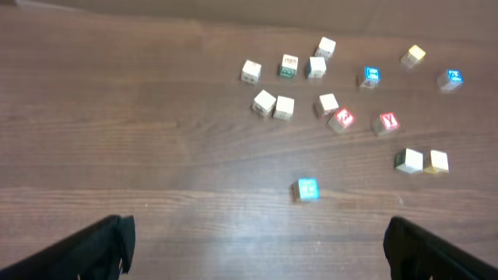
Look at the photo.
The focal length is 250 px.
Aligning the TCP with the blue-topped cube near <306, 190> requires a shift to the right.
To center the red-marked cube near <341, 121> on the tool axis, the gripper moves 16.5 cm to the right and 9.9 cm down.
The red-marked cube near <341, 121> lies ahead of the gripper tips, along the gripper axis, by 35.7 cm.
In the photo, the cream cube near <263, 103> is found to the right of the gripper.
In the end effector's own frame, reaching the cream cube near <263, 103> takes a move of 2.4 cm to the right, 6.9 cm down and 36.7 cm forward.
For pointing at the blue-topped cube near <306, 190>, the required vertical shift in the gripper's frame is down.
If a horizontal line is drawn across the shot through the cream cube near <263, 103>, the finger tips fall below it.
